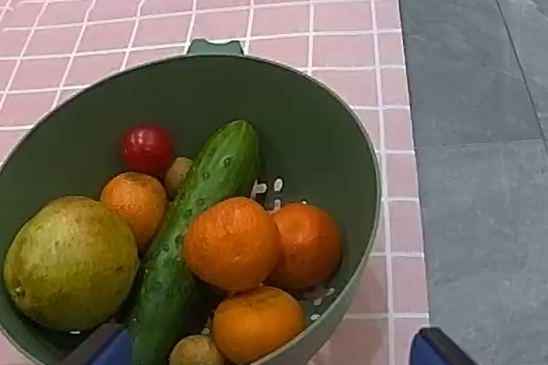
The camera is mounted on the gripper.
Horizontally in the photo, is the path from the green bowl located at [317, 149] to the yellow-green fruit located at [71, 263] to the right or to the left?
left

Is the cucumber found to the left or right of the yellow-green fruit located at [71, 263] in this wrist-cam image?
right

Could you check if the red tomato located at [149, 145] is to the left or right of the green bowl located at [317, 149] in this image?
left

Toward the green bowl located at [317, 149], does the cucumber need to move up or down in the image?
up

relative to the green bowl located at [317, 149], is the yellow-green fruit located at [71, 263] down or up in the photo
down

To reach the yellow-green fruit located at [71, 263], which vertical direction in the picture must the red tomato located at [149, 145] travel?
down

